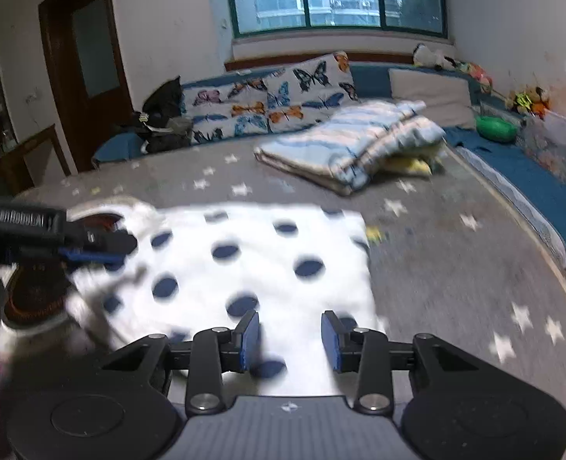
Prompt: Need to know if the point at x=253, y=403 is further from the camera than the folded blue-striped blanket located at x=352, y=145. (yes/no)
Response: no

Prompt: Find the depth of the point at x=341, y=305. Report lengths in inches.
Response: Its depth is about 6.8 inches.

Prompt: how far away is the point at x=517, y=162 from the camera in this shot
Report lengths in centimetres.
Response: The point at x=517, y=162 sits about 106.1 centimetres away.

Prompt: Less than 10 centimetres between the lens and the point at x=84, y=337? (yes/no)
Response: no

